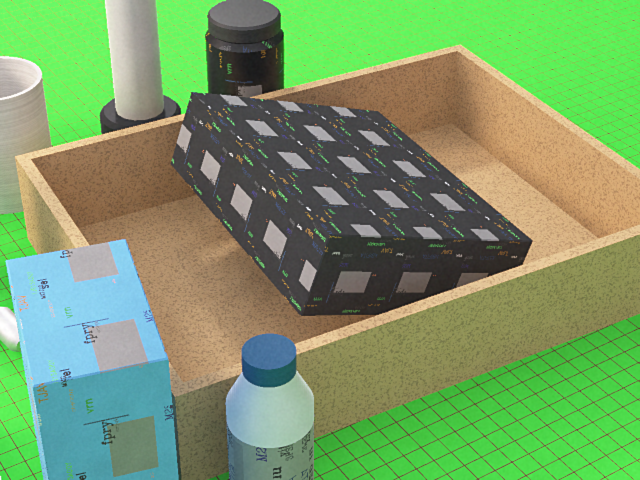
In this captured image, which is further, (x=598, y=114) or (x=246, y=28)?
(x=598, y=114)

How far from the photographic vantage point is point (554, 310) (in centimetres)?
83.2

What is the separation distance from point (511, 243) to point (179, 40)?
0.527m

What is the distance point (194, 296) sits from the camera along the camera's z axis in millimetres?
892

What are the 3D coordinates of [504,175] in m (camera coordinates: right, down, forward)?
(0.155, -0.054, 1.031)

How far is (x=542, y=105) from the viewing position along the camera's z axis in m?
0.983

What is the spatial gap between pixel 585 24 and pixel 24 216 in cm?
64.3

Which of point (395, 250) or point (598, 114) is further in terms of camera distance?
point (598, 114)

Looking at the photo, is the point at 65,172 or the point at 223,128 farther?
the point at 65,172

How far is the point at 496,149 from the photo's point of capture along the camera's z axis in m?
1.050

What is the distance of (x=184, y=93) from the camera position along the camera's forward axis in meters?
1.152

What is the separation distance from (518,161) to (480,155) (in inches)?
1.70

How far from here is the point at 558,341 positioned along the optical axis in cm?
85.3

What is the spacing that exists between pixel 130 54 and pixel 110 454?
0.474 meters

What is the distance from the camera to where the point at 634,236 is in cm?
83.3

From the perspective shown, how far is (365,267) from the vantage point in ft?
2.575

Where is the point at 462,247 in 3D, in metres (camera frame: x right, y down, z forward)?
(0.096, 0.005, 0.821)

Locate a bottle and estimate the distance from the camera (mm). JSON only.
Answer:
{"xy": [270, 414], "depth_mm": 663}
